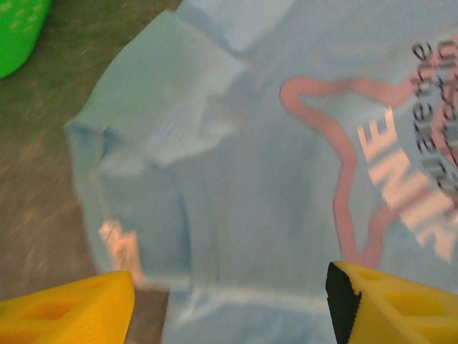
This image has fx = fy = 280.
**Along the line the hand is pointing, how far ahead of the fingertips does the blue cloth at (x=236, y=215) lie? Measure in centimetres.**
I'd say 8.7 centimetres.

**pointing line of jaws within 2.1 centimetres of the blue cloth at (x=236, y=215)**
nope

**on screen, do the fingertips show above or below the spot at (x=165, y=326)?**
The fingertips appear above the spot at (x=165, y=326) in the picture.

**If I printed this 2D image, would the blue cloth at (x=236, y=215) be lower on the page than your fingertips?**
Nope.

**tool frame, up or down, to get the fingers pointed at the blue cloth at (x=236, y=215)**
The gripper should go down.

